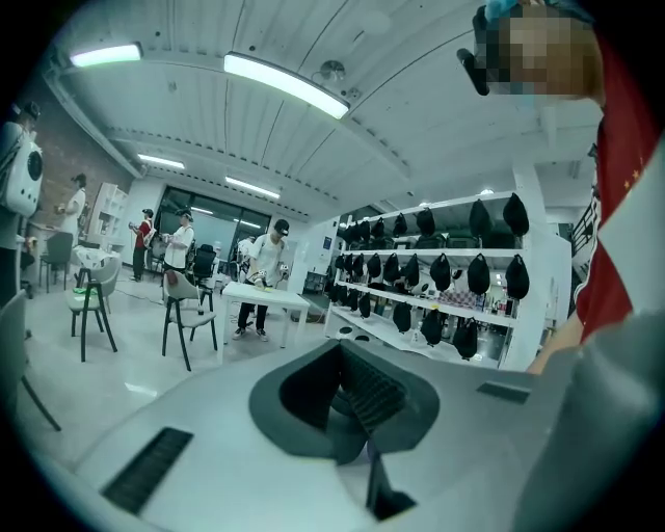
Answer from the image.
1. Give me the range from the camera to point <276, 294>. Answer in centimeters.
That's 162.0 centimeters.
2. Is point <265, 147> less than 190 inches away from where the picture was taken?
Yep.
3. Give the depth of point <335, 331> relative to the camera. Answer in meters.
The camera is 2.202 meters from point <335, 331>.
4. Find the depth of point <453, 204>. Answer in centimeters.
Estimated at 107.1 centimeters.
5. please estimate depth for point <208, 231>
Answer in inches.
Point <208, 231> sits about 143.6 inches away.
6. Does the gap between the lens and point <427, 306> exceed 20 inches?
Yep.
